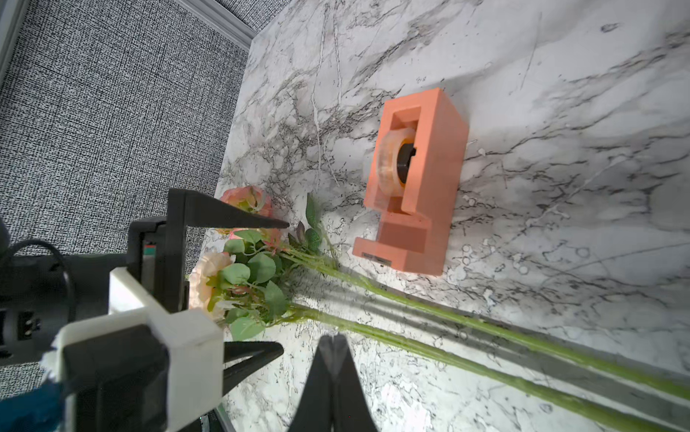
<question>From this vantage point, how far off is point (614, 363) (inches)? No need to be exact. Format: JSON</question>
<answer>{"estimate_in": 5}</answer>
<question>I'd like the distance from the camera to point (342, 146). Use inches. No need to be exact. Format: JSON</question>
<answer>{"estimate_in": 12}</answer>
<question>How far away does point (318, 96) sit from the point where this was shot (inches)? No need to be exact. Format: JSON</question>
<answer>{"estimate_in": 15}</answer>
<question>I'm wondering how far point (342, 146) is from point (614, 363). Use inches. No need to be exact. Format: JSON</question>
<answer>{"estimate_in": 11}</answer>
